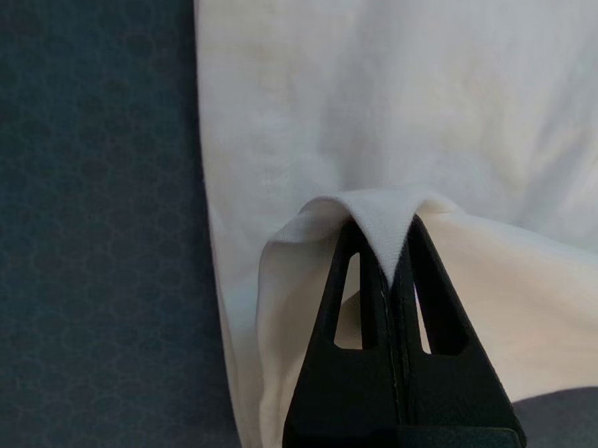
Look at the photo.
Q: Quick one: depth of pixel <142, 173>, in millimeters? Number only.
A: 124
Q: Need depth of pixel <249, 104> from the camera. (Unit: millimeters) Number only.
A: 124
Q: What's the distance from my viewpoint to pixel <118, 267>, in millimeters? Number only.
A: 126
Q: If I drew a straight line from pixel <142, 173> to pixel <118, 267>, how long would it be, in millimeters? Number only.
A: 27
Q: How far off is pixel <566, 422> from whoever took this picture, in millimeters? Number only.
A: 219
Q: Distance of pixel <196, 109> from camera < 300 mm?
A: Yes.
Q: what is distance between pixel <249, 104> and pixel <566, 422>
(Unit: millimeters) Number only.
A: 231
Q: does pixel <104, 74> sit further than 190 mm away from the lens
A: No.
